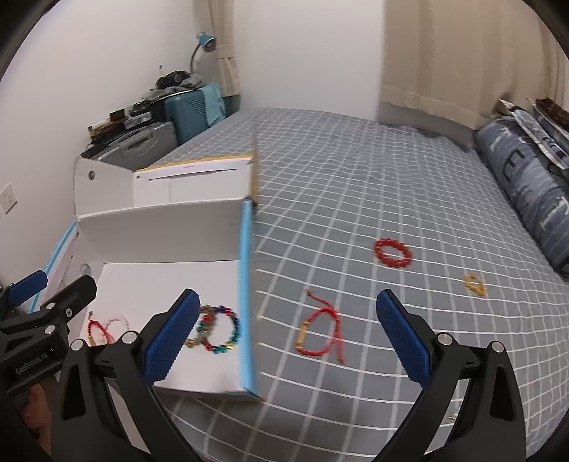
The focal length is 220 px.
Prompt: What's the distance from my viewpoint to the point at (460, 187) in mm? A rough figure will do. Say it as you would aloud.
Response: Six hundred twenty-three millimetres.

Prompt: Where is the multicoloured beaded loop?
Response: It is inside the open white box on the left.

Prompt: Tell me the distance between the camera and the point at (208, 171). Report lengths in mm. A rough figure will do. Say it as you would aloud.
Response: Four hundred ninety-two millimetres.

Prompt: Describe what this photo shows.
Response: Black gripper fingers reach in from the bottom and left edges over a bed with a dark grey sheet patterned with light dashes. Several bracelet-like bands and small loops are scattered on the sheet, and an open white box at the left holds more of them. Behind the bed are white walls, beige curtains and a cluttered pile with a teal case.

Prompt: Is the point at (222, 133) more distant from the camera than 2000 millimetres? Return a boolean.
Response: False

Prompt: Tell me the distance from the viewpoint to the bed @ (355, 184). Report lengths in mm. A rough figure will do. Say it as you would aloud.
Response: Five hundred ninety-two millimetres.

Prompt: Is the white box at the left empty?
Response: No, it has bracelet-like loops in it.

